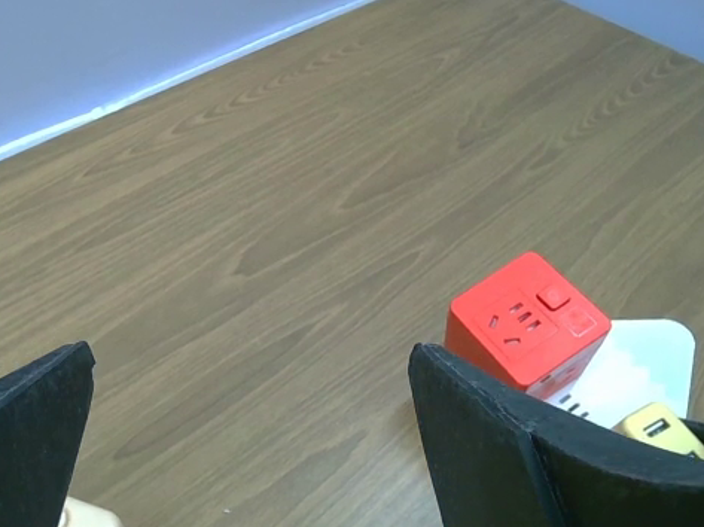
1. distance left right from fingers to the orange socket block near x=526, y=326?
Maybe 13.5 centimeters right.
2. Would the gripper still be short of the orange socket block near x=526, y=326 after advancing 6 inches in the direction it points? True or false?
False.
